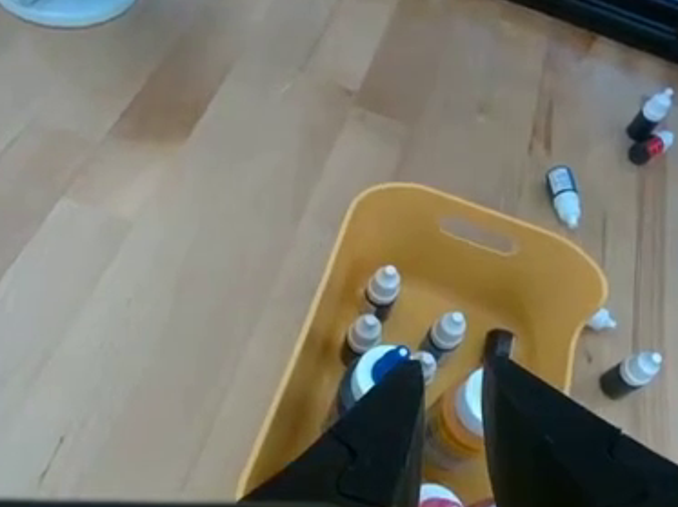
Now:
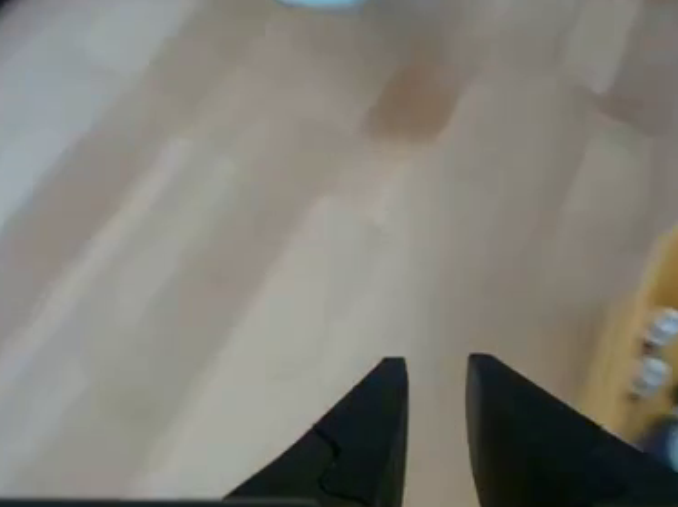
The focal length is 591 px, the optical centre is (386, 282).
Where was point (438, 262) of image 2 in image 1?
[185, 251]
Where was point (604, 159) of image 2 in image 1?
[354, 146]
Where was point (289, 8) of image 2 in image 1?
[38, 27]
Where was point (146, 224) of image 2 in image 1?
out of view
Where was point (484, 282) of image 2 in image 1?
[231, 266]
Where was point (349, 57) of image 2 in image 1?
[100, 69]
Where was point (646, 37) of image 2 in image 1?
[396, 38]
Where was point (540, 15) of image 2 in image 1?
[296, 24]
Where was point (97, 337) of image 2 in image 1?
out of view
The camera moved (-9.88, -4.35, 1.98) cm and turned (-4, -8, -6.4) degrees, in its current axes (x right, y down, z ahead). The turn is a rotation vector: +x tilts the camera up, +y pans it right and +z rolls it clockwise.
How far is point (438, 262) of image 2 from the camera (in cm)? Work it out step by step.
Same point in image 1: (185, 251)
Lens distortion: small
Without the rotation = (185, 251) rotated by (4, 8, 6.4) degrees = (279, 194)
Shift in x = 279 - 438 = -159 px
Pixels from centre = 279 - 386 = -107 px
Depth = (focal length * move right - pixels from centre * move ahead) / shift = (591 * (-9.88) - (-107) * 1.98) / (-159) = (-5839.08 - (-211.86)) / (-159) = -5627.22 / (-159) = 35.4 cm
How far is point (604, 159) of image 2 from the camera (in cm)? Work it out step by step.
Same point in image 1: (354, 146)
Lens distortion: small
Without the rotation = (354, 146) rotated by (4, 8, 6.4) degrees = (455, 103)
Shift in x = 455 - 604 = -149 px
Pixels from centre = 455 - 386 = 69 px
Depth = (focal length * move right - pixels from centre * move ahead) / shift = (591 * (-9.88) - 69 * 1.98) / (-149) = (-5839.08 - 136.62) / (-149) = -5975.7 / (-149) = 40.1 cm
